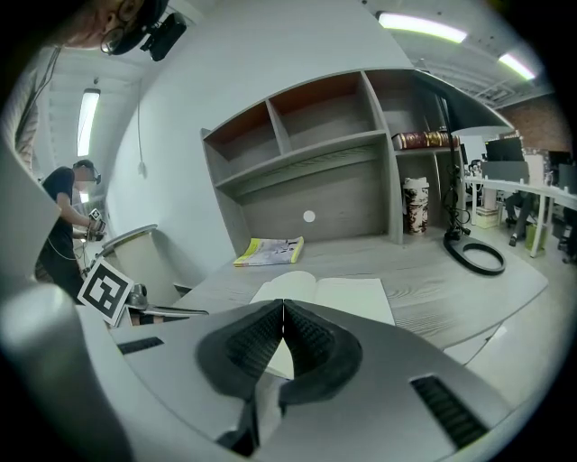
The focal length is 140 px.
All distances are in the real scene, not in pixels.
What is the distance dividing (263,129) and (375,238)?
0.607 metres

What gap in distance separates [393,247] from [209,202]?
2.779 ft

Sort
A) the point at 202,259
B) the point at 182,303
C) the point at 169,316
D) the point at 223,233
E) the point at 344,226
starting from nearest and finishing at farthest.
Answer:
the point at 169,316
the point at 182,303
the point at 344,226
the point at 223,233
the point at 202,259

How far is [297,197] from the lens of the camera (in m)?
0.543

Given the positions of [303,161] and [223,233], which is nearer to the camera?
[303,161]

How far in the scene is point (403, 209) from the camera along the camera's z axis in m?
0.396

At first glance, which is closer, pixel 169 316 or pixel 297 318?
pixel 297 318

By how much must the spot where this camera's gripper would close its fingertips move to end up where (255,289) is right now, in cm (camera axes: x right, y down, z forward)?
(-7.3, 9.8, 24.2)

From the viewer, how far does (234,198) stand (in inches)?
23.31

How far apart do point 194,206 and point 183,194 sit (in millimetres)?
128

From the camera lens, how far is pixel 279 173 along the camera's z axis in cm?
51.0

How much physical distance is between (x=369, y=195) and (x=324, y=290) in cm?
38.8

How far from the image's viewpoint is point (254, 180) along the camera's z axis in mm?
552

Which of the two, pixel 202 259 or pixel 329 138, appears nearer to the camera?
pixel 329 138

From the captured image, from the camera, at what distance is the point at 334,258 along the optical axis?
39.9cm

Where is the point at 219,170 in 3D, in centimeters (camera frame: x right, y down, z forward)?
(-27.9, -26.6, 51.6)

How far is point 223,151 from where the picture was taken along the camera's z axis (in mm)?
534

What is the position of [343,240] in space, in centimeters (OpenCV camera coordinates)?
(22.9, 2.7, 50.4)

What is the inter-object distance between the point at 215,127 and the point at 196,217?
55.1cm

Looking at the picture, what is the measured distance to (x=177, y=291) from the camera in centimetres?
100.2

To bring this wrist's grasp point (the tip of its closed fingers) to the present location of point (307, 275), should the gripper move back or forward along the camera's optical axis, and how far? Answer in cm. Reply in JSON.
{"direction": "forward", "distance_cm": 20.9}

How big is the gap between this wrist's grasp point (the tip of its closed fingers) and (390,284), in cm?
25.9

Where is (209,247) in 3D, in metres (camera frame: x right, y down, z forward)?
(-0.483, 0.091, 0.803)

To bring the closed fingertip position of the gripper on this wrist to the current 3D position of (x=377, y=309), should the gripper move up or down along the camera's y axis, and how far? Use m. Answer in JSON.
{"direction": "down", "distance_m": 0.076}

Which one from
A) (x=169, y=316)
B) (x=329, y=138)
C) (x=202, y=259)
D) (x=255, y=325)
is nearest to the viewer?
(x=255, y=325)

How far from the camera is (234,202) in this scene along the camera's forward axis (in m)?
0.589

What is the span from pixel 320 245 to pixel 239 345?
1.579 ft
